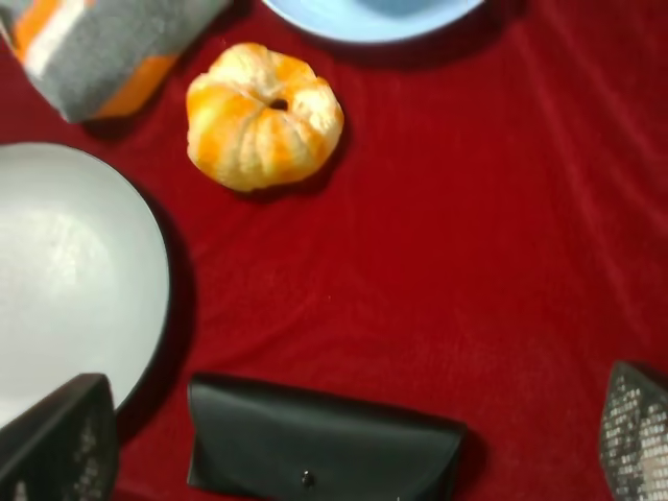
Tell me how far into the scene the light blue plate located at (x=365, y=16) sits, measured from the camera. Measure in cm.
The light blue plate located at (x=365, y=16) sits about 46.7 centimeters away.

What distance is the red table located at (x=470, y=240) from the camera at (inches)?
Close to 17.1 inches.

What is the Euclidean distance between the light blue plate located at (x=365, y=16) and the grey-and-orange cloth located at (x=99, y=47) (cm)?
Just about 18.9 centimeters.

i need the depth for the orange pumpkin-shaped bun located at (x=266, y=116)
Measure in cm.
Looks like 42.6 centimeters.

